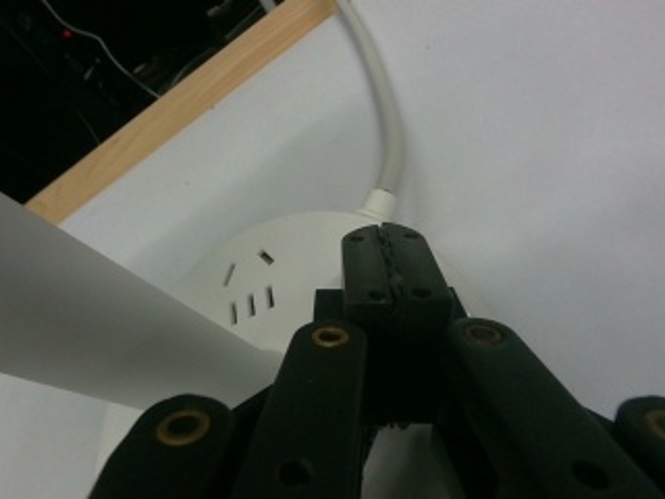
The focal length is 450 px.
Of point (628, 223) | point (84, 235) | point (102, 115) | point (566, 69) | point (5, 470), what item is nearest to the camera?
point (628, 223)

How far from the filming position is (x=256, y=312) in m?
0.132

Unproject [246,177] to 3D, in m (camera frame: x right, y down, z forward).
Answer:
(-0.041, -0.034, 0.216)

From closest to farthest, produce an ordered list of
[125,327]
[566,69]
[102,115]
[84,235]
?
[125,327]
[566,69]
[84,235]
[102,115]

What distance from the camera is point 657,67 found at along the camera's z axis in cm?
14.6

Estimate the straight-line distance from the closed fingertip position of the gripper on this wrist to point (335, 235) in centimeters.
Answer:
2.5

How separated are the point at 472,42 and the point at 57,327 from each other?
0.188m

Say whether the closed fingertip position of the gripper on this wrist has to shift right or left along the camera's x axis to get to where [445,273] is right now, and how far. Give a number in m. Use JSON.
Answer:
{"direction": "right", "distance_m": 0.025}

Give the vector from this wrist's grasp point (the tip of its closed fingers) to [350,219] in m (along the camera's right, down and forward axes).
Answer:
(-0.005, -0.017, 0.021)

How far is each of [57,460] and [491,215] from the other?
0.194 meters

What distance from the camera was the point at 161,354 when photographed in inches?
3.29

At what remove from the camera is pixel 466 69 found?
18.4 centimetres

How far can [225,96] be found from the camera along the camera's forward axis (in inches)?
10.44

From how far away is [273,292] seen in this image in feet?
0.437

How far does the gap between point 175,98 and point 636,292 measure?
311mm

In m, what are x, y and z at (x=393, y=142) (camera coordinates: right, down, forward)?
(0.025, -0.043, 0.180)

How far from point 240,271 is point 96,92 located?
5.222 ft

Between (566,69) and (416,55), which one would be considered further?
(416,55)

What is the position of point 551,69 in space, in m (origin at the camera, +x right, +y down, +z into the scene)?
(0.081, -0.066, 0.165)

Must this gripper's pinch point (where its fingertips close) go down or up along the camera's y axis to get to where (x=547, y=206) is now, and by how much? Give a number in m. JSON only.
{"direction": "up", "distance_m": 0.021}

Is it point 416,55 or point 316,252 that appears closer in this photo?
point 316,252

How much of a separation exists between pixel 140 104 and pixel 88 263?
170.5 centimetres

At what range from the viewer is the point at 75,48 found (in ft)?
4.702

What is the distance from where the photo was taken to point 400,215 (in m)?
0.164

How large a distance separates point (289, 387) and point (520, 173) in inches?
4.74

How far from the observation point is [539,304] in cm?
12.6
